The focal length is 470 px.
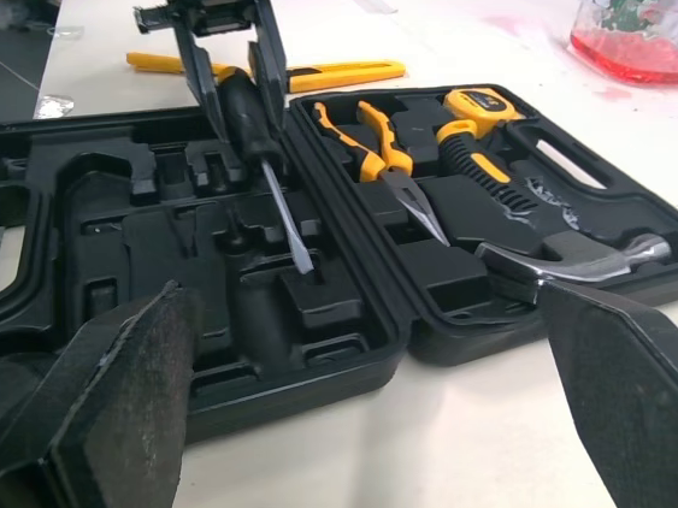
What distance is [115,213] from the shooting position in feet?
0.859

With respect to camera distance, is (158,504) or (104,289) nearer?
(158,504)

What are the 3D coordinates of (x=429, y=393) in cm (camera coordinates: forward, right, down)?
(19.8, 3.8, 5.8)

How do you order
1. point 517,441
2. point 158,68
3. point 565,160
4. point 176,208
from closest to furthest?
point 517,441 → point 176,208 → point 565,160 → point 158,68

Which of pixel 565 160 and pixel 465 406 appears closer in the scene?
pixel 465 406

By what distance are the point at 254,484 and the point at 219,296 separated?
77 mm

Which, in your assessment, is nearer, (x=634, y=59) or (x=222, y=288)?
(x=222, y=288)

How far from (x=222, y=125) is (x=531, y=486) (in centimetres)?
22.9

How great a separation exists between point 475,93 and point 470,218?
160 mm

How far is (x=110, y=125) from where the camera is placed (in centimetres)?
30.2

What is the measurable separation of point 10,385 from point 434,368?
0.165 meters

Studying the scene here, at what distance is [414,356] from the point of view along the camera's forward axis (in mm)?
211

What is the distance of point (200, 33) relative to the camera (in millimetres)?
274

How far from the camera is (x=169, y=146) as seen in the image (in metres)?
0.313

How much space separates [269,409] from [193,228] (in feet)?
0.366

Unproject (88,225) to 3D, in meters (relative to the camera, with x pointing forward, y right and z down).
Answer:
(0.255, -0.136, -0.015)

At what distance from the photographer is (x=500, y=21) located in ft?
2.080

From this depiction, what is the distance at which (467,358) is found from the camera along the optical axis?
0.663 feet

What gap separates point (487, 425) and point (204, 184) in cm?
19.3

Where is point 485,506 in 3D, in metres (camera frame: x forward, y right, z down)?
(0.166, 0.052, 0.089)

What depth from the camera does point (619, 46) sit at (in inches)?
19.79

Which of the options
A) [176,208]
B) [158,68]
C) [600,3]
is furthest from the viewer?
[600,3]

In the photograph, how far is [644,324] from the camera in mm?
69
